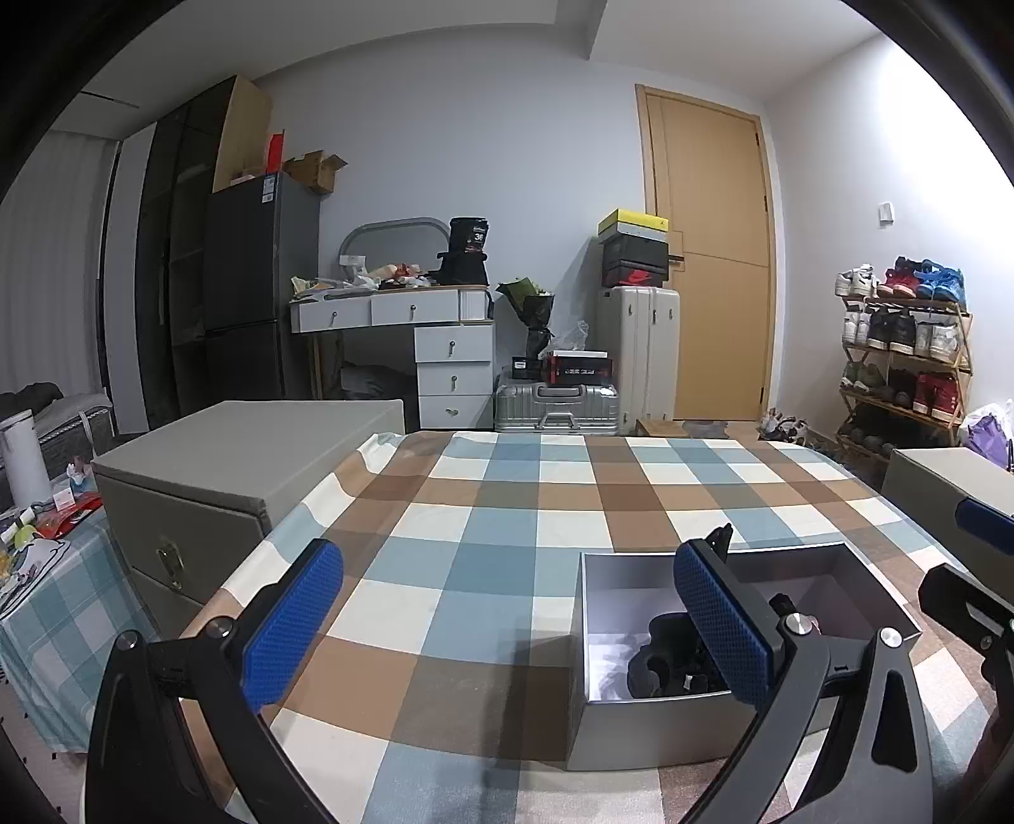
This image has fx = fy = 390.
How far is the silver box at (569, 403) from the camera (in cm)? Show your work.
Physical size ≈ 46.8 cm
Edge pixels: (495, 401), (618, 405)
Apparent size = sqrt((618 - 495)^2 + (405 - 401)^2) = 123 px
Depth = focal length * physical size / apparent size = 390 * 46.8 / 123 = 148.4 cm
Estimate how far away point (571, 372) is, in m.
1.436
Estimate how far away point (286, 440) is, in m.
0.418
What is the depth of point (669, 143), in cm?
167.9
